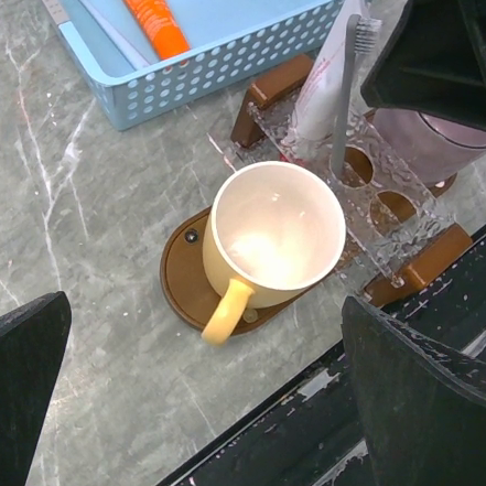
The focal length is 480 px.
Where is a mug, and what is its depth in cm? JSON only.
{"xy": [274, 229], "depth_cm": 35.1}
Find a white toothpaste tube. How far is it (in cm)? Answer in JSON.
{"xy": [316, 103], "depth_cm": 31.7}
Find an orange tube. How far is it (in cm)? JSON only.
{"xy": [164, 38], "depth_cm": 42.7}
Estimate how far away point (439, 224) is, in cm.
34.7
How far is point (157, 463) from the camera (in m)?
0.348
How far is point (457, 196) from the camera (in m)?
0.461
